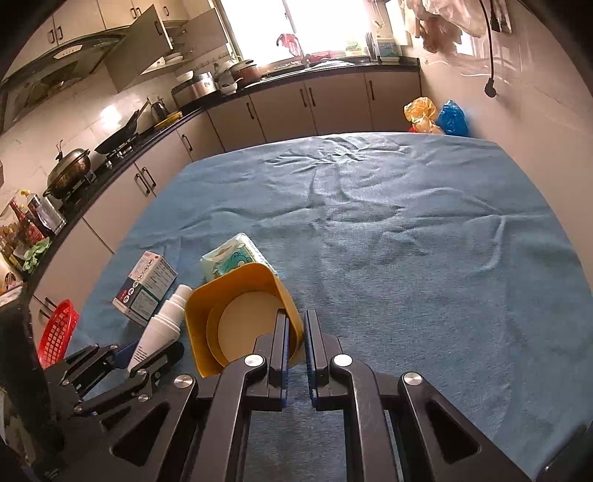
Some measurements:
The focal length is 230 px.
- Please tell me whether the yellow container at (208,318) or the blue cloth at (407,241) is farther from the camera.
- the blue cloth
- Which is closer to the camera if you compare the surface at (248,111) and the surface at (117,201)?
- the surface at (117,201)
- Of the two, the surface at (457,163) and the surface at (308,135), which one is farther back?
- the surface at (308,135)
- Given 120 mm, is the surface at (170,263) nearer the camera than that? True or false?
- false
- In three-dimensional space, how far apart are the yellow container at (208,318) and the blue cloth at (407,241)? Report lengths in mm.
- 180 mm
